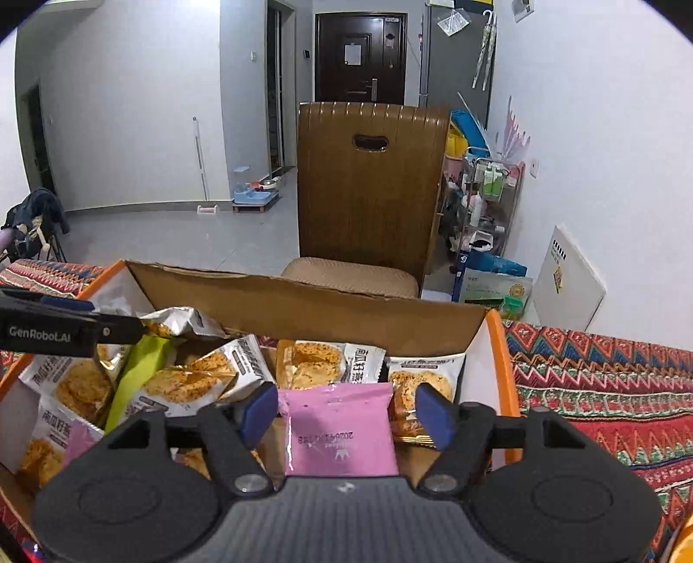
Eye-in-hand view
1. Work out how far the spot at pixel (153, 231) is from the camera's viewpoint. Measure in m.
2.15
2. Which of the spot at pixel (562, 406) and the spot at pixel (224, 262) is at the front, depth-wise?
spot at pixel (562, 406)
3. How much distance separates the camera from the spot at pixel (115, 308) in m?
0.23
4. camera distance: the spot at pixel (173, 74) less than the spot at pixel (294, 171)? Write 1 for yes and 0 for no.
1
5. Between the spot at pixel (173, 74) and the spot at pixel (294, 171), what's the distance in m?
1.80
